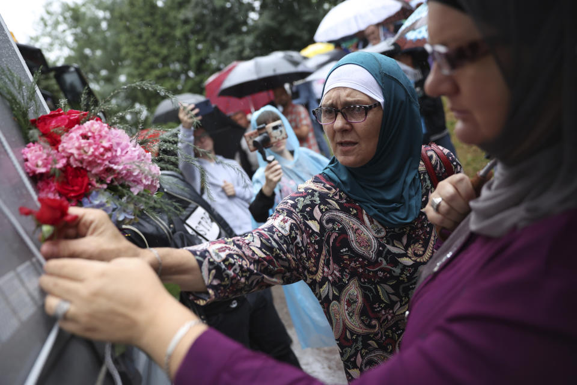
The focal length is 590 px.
* **real distance the flower bouquet at pixel [88, 167] to the spot at [27, 132]:** 13 centimeters
* **range delta the spot at [336, 201] minus the spot at [35, 284]:** 44 centimeters
* **estimated depth of the flower bouquet:** 117 centimeters
* **the spot at [27, 132] vs the spot at [548, 331] nearer:** the spot at [548, 331]
